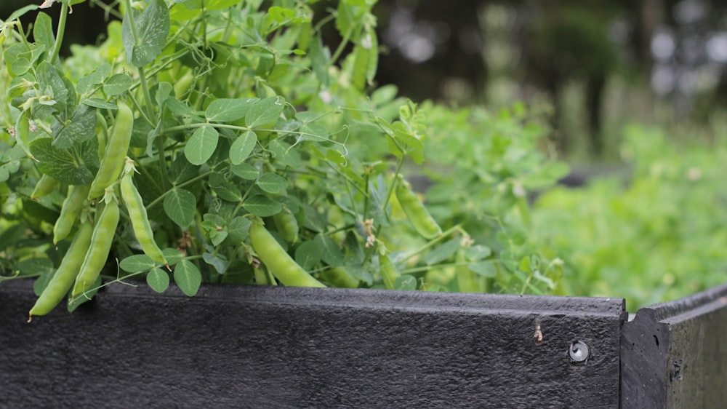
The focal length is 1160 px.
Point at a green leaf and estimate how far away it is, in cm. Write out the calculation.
Location: (67, 161)
Endpoints: (30, 151), (97, 167)
Size in the image = sqrt((97 - 30)^2 + (167 - 151)^2) = 69 px
Real size: about 4.7 cm
Distance = focal length * real size / size in the image = 1160 * 4.7 / 69 = 79.0 cm
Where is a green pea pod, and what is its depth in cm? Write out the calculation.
Location: (97, 248)
Endpoints: (75, 296), (115, 201)
Size in the image = sqrt((115 - 75)^2 + (296 - 201)^2) = 103 px
Real size: about 7.0 cm
Distance = focal length * real size / size in the image = 1160 * 7.0 / 103 = 78.8 cm
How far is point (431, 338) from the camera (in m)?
0.772
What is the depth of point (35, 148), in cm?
78.2
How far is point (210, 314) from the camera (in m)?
0.812
